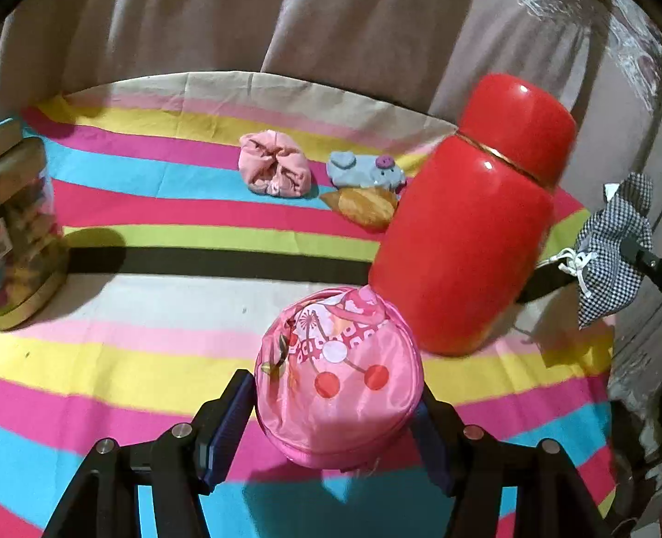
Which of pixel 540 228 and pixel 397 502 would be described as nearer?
pixel 397 502

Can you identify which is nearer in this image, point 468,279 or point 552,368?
point 468,279

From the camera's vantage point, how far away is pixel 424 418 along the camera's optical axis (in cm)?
8.6

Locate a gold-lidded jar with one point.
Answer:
(5,239)

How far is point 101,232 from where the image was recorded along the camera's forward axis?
252mm

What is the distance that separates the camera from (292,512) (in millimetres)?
116

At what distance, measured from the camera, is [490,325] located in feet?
0.718

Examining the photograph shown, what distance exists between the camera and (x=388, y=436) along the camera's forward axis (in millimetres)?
85

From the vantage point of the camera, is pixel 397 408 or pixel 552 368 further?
pixel 552 368

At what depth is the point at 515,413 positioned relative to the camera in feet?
0.647

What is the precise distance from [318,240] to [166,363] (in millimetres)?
211

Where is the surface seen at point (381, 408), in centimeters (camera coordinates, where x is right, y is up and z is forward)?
(1.8, -4.7, 8.8)

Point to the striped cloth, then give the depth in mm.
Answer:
[146, 303], 203 mm

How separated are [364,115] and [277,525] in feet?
1.620

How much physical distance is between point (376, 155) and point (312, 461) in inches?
17.77

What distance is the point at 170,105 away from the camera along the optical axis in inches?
12.75

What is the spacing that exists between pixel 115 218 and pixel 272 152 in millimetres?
224

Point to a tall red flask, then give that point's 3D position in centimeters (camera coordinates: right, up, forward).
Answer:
(470, 215), at (9.5, 3.8, 17.7)

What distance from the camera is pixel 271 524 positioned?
0.108m

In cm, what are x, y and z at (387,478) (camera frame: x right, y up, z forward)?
(3.7, -13.1, 14.4)
